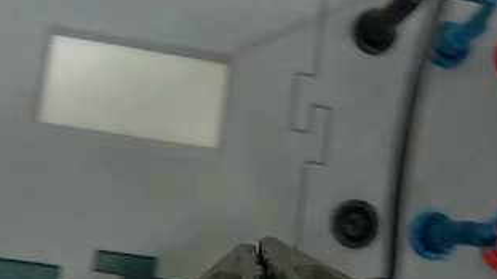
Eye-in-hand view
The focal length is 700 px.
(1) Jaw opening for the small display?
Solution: About 2.4 cm.
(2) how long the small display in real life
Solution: About 4.9 cm.
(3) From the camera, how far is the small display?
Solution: About 18.4 cm.
